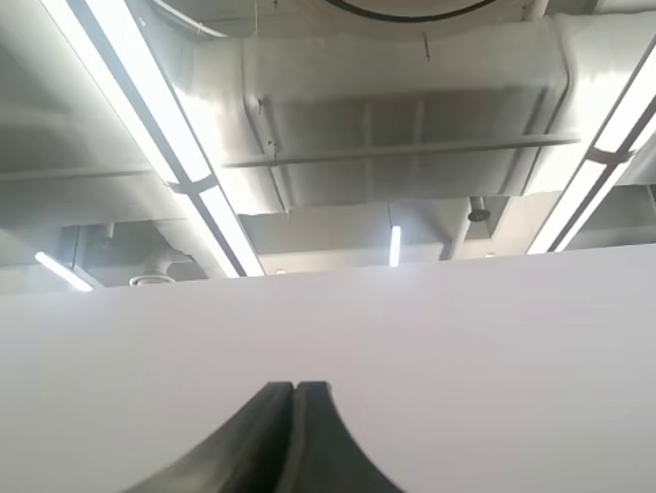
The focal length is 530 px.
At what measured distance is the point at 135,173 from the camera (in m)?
2.67

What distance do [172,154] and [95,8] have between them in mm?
799

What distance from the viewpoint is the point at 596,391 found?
0.60 metres

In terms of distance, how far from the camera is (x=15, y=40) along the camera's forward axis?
6.296ft

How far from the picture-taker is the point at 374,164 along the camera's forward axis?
2.69m

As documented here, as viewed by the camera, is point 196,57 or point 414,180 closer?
point 196,57

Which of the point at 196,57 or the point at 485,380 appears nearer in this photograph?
the point at 485,380

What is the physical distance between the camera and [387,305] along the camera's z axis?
682mm

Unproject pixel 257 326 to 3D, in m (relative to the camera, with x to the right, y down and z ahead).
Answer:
(-0.090, 0.103, 0.683)

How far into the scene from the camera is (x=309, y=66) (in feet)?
7.23

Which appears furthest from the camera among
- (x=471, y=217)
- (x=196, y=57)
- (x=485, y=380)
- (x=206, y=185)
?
(x=471, y=217)

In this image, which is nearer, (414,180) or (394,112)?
(394,112)

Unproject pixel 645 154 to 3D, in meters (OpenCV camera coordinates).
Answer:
(1.682, -0.488, 2.728)

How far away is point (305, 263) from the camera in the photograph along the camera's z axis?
4.76 metres

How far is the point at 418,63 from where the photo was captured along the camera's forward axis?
7.229 feet

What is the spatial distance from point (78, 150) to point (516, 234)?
3.47m

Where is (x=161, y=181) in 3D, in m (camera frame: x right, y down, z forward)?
(-0.850, -0.328, 2.764)

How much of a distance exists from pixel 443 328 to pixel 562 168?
2.47 m

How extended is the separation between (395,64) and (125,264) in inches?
109.28

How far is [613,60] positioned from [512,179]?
33.56 inches

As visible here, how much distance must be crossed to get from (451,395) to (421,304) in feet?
0.40

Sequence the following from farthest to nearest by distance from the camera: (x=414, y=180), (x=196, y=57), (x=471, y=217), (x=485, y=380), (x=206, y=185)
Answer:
1. (x=471, y=217)
2. (x=414, y=180)
3. (x=206, y=185)
4. (x=196, y=57)
5. (x=485, y=380)

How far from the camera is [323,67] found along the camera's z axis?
7.233 ft
